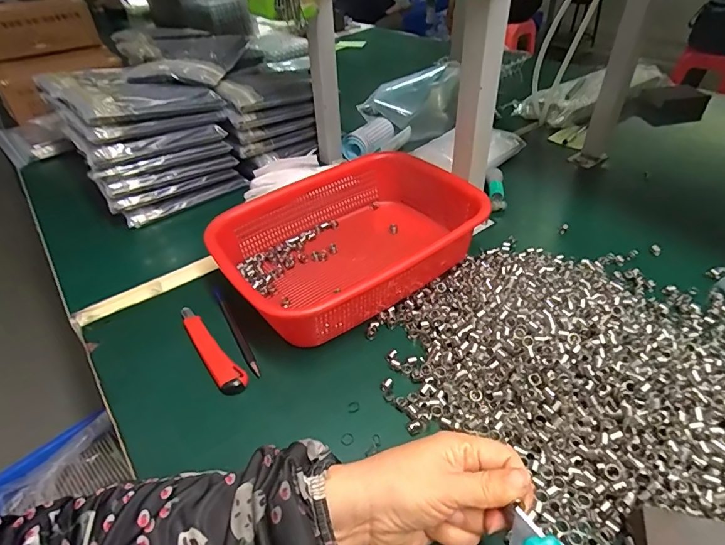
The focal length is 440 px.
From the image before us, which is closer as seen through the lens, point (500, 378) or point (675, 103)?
point (500, 378)

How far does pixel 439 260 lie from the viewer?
1.567ft

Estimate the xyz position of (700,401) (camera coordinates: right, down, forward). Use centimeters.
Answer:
(25.3, 9.7, 32.8)

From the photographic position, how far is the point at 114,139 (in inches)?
23.38

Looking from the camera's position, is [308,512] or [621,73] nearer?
[308,512]

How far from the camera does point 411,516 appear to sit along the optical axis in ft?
0.813

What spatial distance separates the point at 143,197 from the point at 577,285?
1.941 ft

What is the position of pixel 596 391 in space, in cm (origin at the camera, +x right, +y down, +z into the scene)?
(18.4, 9.3, 34.3)

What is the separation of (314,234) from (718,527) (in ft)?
1.512

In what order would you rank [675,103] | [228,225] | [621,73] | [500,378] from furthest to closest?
[675,103] → [621,73] → [228,225] → [500,378]

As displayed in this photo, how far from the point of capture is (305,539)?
0.784 ft

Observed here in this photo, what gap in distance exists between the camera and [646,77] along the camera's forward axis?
93.4 cm

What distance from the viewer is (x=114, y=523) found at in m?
0.255

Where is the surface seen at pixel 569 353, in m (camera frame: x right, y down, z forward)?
(0.174, 0.068, 0.369)

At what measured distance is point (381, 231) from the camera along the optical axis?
0.560 meters

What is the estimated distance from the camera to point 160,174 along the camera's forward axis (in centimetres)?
64.4

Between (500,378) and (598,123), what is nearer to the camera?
(500,378)

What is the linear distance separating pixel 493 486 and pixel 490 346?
6.28 inches

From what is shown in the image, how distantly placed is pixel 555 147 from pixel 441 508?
0.732 metres

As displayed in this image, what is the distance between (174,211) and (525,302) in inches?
20.64

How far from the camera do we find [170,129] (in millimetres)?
636

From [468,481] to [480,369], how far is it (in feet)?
0.473

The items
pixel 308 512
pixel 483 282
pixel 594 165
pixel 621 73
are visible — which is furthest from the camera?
pixel 594 165
